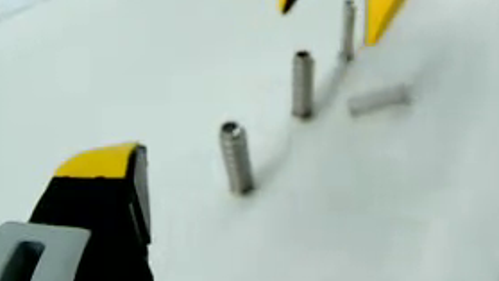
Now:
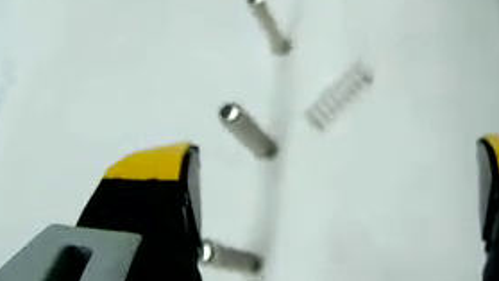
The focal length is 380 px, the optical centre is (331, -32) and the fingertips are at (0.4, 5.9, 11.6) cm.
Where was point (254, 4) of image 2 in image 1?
[349, 6]
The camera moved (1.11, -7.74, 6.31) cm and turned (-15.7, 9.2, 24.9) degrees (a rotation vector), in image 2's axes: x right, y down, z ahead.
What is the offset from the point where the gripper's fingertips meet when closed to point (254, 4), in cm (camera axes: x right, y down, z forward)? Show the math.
Match in image 1: (349, 6)
Lens distortion: small
Corrected for the turn = (349, 6) rotated by (15.7, -9.2, -24.9) degrees = (281, -94)
Disparity in y = -94 - 4 = -98 px
Pixels from centre = -94 - (-32) = -62 px
Depth = (focal length * move down - pixels from centre * move ahead) / disparity = (380 * (-7.74) - (-62) * 6.31) / (-98) = (-2941.2 - (-391.22)) / (-98) = -2549.98 / (-98) = 26.0 cm
Right of the camera = (x - centre x) * depth / focal length = (254 - 331) * 26.0 / 380 = -5.3 cm
Down from the camera = (y - centre y) * depth / focal length = (4 - (-32)) * 26.0 / 380 = 2.5 cm
From the fingertips = (right, down, depth) - fingertips = (-5.3, 2.5, 26.0) - (0.4, 5.9, 11.6) = (-5.7, -3.4, 14.4) cm
Between the fingers? no
